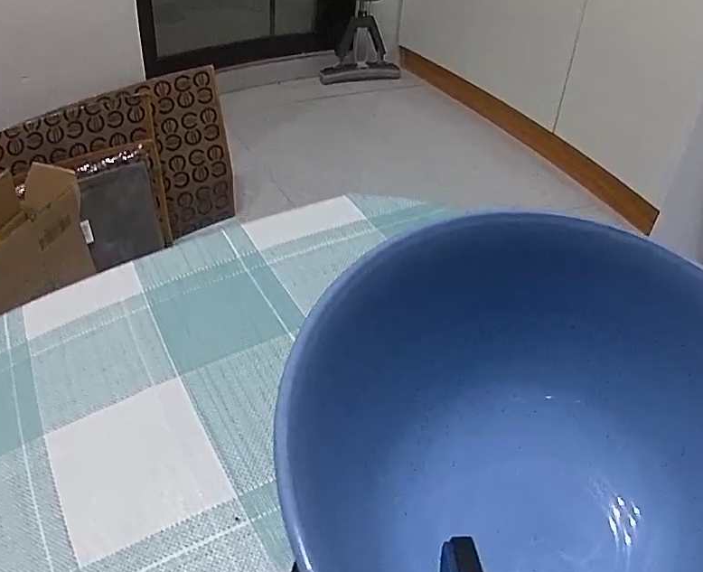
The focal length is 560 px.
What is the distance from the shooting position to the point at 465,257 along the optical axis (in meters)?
0.180

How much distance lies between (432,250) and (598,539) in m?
0.120

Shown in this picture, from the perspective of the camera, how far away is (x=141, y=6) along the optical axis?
4.654 feet

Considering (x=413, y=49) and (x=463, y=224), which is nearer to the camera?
(x=463, y=224)

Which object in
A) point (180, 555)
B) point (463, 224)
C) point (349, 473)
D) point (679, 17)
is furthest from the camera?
point (679, 17)

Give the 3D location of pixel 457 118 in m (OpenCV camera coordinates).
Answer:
(0.307, -0.515, 1.609)

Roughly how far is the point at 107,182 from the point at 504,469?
89.8 cm

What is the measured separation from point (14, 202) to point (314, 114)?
983 mm

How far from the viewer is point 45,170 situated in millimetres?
763

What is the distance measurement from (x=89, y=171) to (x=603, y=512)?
943 mm

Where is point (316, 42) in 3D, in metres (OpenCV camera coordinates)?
(-0.127, -0.848, 1.781)

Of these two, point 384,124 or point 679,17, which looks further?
point 384,124

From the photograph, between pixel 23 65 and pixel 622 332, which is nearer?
pixel 622 332

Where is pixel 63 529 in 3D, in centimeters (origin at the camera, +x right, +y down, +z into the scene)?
(-12.8, 9.8, 20.1)

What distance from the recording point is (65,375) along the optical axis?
0.266 meters

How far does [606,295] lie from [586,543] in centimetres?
9.1

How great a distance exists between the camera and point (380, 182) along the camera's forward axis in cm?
129.4

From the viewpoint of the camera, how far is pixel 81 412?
248 millimetres

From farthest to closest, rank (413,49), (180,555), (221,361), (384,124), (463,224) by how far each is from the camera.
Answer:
(413,49), (384,124), (221,361), (180,555), (463,224)

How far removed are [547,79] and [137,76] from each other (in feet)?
3.204

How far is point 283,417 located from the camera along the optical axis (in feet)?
0.388

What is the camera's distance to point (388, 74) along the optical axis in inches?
71.48

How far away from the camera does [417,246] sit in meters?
0.169
